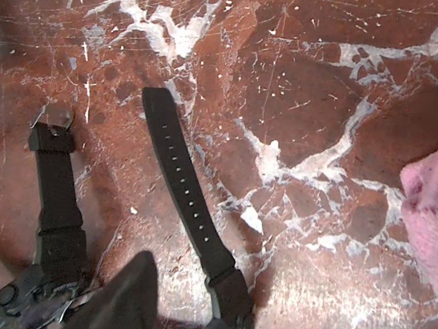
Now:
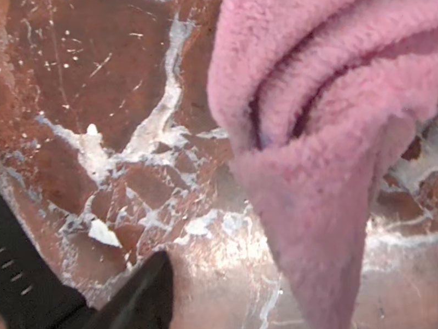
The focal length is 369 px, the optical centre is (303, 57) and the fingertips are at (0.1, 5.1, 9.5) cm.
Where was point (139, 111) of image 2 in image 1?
[315, 146]
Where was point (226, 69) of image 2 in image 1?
out of view
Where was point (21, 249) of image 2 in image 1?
[202, 208]
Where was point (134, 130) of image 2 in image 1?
[306, 157]
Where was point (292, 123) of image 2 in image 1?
out of view
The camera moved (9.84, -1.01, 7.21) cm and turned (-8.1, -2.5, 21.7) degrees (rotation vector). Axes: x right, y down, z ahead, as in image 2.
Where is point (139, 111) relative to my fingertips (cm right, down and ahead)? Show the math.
Same point in image 1: (315, 146)
Lens distortion: small
Without the rotation = (315, 146) rotated by (8.1, 2.5, -21.7) degrees = (352, 80)
Parallax in x = 352 - 139 = 213 px
Pixels from centre = 352 - 303 = 49 px
Depth = (focal length * move right - pixels from centre * move ahead) / parallax = (369 * 9.84 - 49 * 7.21) / 213 = (3630.96 - 353.29) / 213 = 3277.67 / 213 = 15.4 cm
Right of the camera: about -6.8 cm
Down from the camera: about 2.1 cm
Offset = (right, down, depth) - fingertips = (-6.8, 2.1, 15.4) - (0.1, 5.1, 9.5) = (-6.9, -3.0, 5.9) cm
Between the fingers? no
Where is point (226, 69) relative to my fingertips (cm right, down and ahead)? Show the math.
Same point in image 1: out of view, so can't triangulate
Estimated depth: about 8.7 cm
Right of the camera = (x - centre x) * depth / focal length = (226 - 303) * 8.7 / 369 = -1.8 cm
Down from the camera = (y - centre y) * depth / focal length = (69 - 57) * 8.7 / 369 = 0.3 cm
Offset = (right, down, depth) - fingertips = (-1.8, 0.3, 8.7) - (0.1, 5.1, 9.5) = (-1.9, -4.8, -0.8) cm
Between the fingers? no
